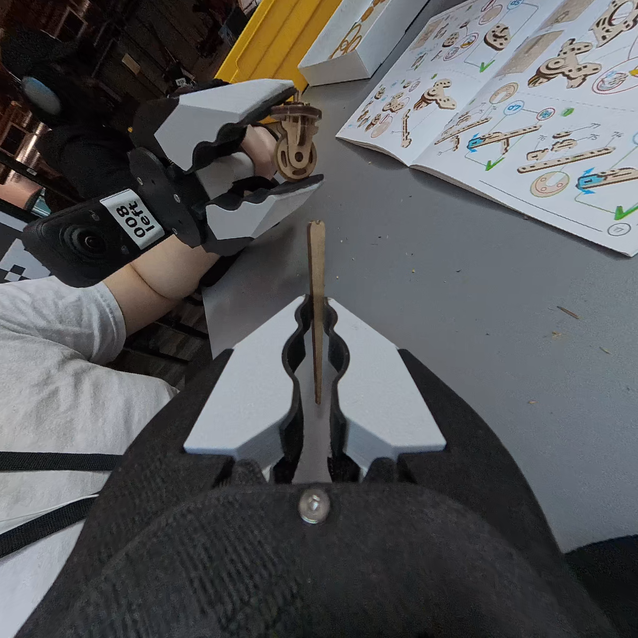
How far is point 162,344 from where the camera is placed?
254.8cm

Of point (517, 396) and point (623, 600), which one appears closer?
point (623, 600)

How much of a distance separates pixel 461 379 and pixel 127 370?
2992 millimetres

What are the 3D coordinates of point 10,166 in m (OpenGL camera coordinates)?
(-1.412, 0.697, -1.226)

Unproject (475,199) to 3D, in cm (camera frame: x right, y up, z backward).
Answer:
(9.6, 7.4, -16.5)

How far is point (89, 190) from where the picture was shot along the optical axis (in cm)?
108.0

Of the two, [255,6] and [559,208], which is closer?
[559,208]

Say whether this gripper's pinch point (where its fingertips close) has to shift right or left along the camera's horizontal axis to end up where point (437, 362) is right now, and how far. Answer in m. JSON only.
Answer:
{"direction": "right", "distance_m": 0.064}

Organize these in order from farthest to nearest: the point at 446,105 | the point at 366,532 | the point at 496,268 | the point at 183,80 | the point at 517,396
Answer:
the point at 183,80 > the point at 446,105 > the point at 496,268 > the point at 517,396 > the point at 366,532

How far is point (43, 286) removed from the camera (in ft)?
1.037

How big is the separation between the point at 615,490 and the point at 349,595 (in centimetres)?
10.5

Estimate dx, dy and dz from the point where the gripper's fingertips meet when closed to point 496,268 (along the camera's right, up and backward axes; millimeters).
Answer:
(95, 13, 13)

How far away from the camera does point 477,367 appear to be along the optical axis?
0.421ft

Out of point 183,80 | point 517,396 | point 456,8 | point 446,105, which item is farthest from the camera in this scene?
point 183,80

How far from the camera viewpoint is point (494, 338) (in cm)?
12.8

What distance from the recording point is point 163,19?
428.0cm

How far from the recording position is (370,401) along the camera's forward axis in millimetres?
75

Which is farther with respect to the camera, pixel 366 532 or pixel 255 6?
pixel 255 6

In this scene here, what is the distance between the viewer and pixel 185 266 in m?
0.359

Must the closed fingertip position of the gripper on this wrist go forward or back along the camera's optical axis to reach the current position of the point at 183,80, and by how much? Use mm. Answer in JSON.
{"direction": "forward", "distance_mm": 3291}

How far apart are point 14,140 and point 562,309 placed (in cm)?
733.2

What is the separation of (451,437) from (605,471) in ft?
0.236

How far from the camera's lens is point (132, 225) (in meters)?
0.203

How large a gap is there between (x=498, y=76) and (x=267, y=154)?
17.3 cm

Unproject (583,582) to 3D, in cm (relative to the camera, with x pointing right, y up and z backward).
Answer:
(7.6, -7.5, -7.7)

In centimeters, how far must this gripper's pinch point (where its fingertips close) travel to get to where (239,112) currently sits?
9.3

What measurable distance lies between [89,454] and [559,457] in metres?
0.331
